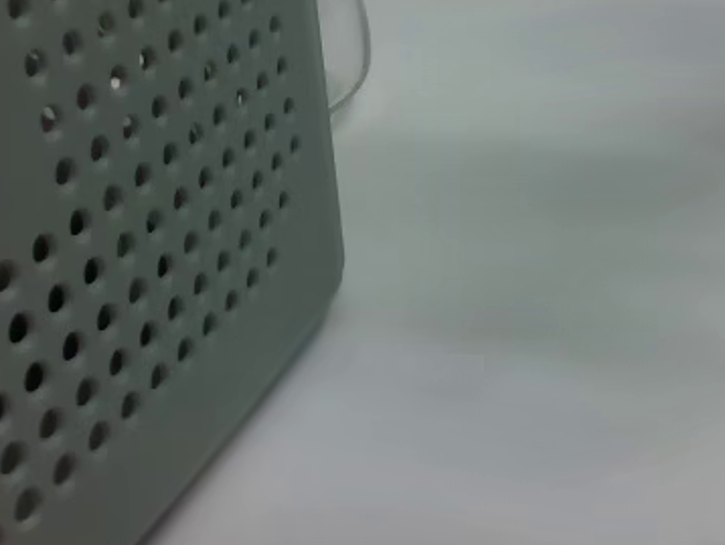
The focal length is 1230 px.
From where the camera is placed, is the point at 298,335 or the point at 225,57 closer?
the point at 225,57

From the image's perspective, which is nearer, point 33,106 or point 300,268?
point 33,106

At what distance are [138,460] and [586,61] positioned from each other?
0.302 meters

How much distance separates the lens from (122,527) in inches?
9.94

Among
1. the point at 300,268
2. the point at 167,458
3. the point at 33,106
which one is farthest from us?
the point at 300,268

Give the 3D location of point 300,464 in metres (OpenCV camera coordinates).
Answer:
(-0.014, 0.045, 0.290)

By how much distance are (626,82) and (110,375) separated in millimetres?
288

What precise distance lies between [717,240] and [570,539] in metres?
0.133

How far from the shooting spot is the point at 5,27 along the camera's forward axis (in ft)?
0.674

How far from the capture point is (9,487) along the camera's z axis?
22.0 cm

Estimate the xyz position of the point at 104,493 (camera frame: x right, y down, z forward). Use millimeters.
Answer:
(-50, 43, 244)

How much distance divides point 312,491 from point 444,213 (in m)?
0.136

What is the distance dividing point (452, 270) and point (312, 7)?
94mm

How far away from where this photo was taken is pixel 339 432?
299 mm

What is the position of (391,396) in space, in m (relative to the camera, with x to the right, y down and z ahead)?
(0.007, 0.031, 0.310)

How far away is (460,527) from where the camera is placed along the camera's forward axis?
264mm

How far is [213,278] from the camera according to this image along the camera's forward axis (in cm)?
27.2

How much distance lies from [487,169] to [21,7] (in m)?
0.232

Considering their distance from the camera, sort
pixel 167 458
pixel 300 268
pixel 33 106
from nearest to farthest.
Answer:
pixel 33 106 < pixel 167 458 < pixel 300 268

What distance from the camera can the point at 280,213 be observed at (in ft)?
0.975

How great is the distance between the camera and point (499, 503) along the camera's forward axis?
26.9 centimetres

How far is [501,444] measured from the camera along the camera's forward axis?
0.941 feet

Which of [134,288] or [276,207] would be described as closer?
[134,288]
